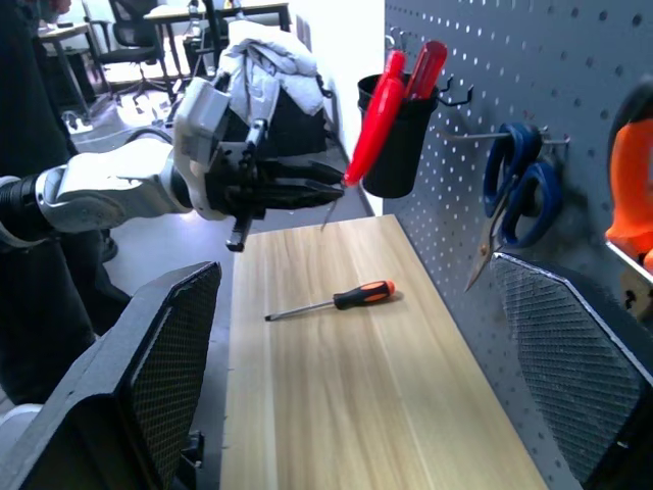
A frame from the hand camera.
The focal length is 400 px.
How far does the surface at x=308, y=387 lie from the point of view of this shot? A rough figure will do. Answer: About 453 mm from the camera.
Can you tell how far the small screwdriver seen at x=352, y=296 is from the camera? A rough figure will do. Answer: I'd estimate 552 mm.
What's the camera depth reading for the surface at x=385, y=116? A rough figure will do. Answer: 316 mm.
